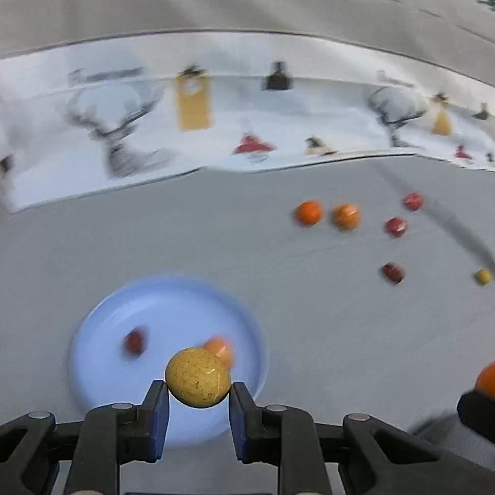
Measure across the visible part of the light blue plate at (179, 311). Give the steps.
Actual size ~ 19.9 cm
Edge pixels: (72, 348), (260, 332)
Apparent size = sqrt((260 - 72)**2 + (348 - 332)**2) = 189 px
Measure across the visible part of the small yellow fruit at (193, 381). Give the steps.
Actual size ~ 2.2 cm
Edge pixels: (176, 399), (217, 358)
Apparent size = sqrt((217 - 176)**2 + (399 - 358)**2) = 58 px
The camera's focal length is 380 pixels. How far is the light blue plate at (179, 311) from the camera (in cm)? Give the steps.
Distance = focal length * actual size / apparent size = 380 * 19.9 / 189 = 40.0 cm
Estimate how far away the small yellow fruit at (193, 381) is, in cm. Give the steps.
Distance = focal length * actual size / apparent size = 380 * 2.2 / 58 = 14.4 cm
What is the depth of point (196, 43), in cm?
56.7
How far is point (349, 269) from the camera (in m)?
0.50
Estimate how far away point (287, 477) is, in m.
0.06
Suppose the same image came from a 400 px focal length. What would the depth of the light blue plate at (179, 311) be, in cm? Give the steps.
Distance = focal length * actual size / apparent size = 400 * 19.9 / 189 = 42.1 cm
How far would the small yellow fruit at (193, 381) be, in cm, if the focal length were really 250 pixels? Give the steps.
Distance = focal length * actual size / apparent size = 250 * 2.2 / 58 = 9.5 cm
